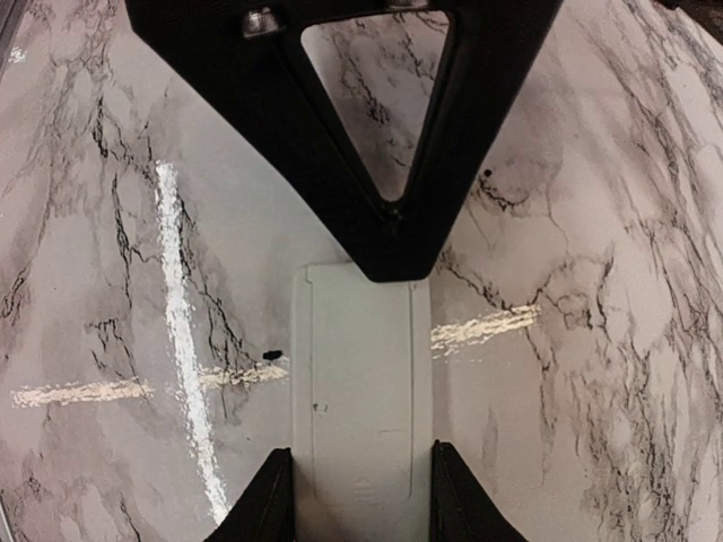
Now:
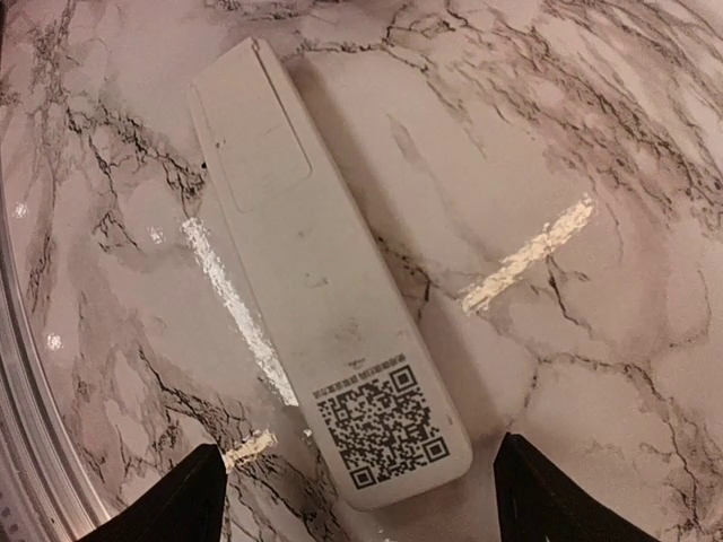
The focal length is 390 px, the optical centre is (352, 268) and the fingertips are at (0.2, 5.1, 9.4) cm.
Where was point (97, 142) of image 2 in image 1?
[124, 196]
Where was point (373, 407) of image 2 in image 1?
out of view
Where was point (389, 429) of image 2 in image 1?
out of view
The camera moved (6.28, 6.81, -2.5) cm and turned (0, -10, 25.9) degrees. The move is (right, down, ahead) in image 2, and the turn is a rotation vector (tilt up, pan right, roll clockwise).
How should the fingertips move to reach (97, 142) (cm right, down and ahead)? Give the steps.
In image 1: (124, 196)
Lens distortion: too large to triangulate
Depth ~ 15.4 cm
Right of the camera ~ -12.3 cm
Down from the camera ~ -6.1 cm
From the fingertips = (right, down, depth) - fingertips = (-12.3, -6.1, 15.4) - (0.2, 5.1, 9.4) = (-12.5, -11.2, 6.0) cm
If I closed now, would that point be between the fingertips? no
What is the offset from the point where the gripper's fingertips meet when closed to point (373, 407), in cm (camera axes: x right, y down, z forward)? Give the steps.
In image 1: out of view, so can't triangulate
Depth ~ 9.0 cm
Right of the camera = (x - centre x) * depth / focal length = (373 - 352) * 9.0 / 390 = 0.5 cm
Down from the camera = (y - centre y) * depth / focal length = (407 - 268) * 9.0 / 390 = 3.2 cm
From the fingertips = (right, down, depth) - fingertips = (0.5, 3.2, 9.0) - (0.2, 5.1, 9.4) = (0.3, -1.9, -0.4) cm
If I closed now, would that point be between the fingertips? maybe
